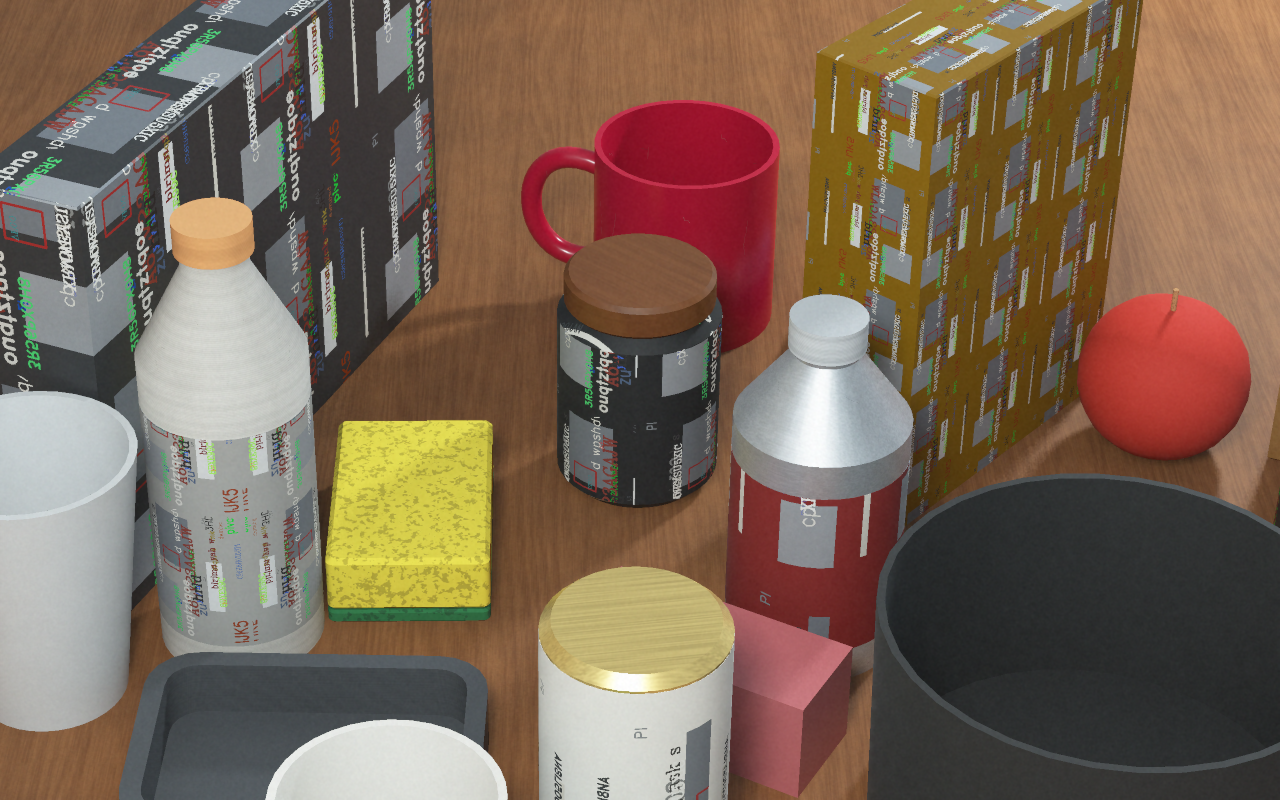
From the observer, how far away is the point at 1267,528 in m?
1.026

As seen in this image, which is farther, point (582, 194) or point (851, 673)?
point (582, 194)

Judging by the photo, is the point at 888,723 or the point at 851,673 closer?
the point at 888,723

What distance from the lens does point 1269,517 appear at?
1193 mm

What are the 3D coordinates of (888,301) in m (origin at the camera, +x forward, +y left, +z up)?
(1.127, -0.101, 0.040)

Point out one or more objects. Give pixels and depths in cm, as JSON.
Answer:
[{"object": "bottle", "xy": [818, 480], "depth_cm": 104.2}, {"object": "mug", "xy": [679, 211], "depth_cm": 124.7}]

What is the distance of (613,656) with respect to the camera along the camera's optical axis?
915 millimetres

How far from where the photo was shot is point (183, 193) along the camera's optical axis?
108.5 centimetres

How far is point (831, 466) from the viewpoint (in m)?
1.038

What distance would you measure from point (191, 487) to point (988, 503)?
0.982 ft

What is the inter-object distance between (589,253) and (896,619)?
9.12 inches

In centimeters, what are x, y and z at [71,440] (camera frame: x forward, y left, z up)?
(106.6, 21.8, -1.6)

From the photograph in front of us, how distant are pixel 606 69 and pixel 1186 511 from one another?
1.896 feet

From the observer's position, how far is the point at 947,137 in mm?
1083

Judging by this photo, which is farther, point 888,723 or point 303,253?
point 303,253

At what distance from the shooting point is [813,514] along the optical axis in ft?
3.447

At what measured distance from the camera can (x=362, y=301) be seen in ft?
4.148
